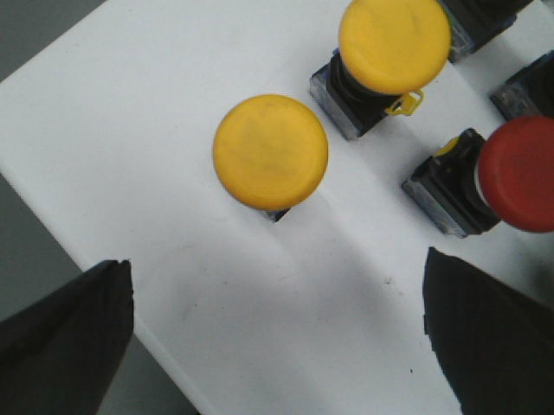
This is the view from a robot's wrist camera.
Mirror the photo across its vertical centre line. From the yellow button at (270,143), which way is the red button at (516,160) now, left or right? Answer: left
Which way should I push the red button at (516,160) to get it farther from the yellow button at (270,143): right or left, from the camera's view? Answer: right
